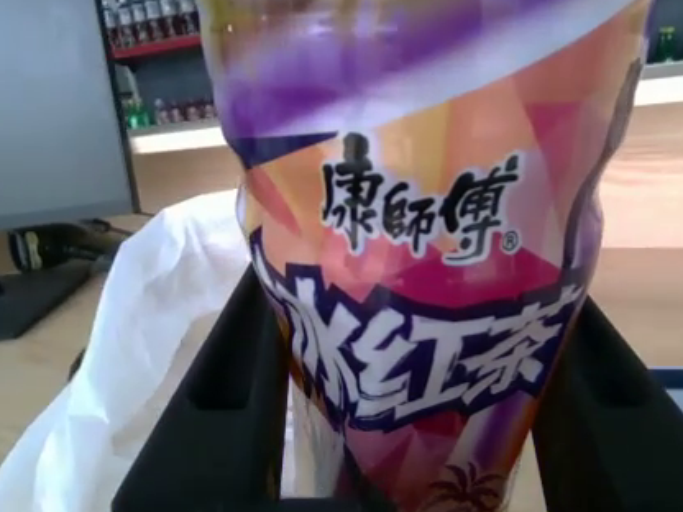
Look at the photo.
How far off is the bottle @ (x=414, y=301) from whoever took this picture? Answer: ~6.9 cm
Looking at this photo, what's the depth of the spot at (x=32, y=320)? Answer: ~58.7 cm
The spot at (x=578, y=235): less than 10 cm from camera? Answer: Yes
